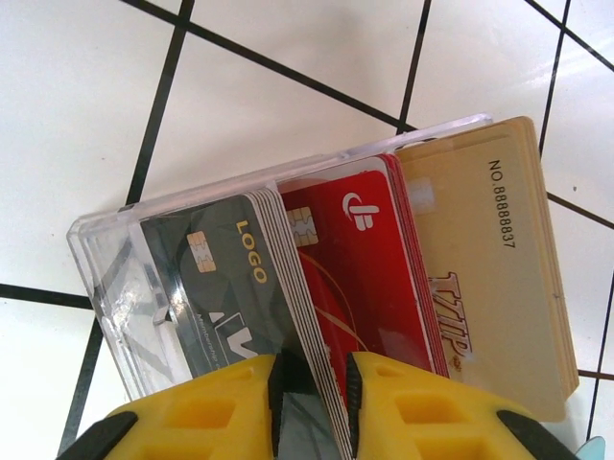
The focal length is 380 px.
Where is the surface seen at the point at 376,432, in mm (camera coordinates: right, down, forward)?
(12, 33, 62)

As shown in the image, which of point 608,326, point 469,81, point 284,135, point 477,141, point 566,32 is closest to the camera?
point 477,141

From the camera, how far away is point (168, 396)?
0.07 m

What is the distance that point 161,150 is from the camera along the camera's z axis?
0.425 ft

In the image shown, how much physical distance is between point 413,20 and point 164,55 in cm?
11.5

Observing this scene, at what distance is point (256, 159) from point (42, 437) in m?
0.12

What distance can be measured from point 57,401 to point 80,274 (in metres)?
0.04

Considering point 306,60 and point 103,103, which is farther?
point 306,60

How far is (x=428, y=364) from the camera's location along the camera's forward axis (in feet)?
0.28

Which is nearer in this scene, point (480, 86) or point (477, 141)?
point (477, 141)

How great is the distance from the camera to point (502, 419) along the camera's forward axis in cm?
6.0

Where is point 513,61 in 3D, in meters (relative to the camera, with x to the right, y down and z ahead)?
(0.114, -0.095, 0.206)

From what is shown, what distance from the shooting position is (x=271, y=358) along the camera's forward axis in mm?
84

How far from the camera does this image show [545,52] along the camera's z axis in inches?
8.58

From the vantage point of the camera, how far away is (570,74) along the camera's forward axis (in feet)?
0.75

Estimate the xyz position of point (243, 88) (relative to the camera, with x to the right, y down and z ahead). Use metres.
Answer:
(-0.024, -0.054, 0.141)

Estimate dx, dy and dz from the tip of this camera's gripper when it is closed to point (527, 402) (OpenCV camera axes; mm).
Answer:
(68, 19, 25)

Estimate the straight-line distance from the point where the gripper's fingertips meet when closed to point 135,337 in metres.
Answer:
0.07

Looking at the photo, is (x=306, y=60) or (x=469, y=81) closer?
(x=306, y=60)

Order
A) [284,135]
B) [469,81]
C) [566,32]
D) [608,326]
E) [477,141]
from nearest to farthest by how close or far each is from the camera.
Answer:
[477,141]
[284,135]
[469,81]
[566,32]
[608,326]

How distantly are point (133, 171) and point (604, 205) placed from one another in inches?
11.22

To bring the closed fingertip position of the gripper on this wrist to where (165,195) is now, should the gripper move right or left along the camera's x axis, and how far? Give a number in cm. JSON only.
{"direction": "left", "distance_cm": 5.1}

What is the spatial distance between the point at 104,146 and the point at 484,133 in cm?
11.8

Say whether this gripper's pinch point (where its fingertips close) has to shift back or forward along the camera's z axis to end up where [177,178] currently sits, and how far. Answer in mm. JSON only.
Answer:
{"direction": "forward", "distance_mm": 39}

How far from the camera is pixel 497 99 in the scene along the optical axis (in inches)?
7.93

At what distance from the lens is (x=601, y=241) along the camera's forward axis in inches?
9.81
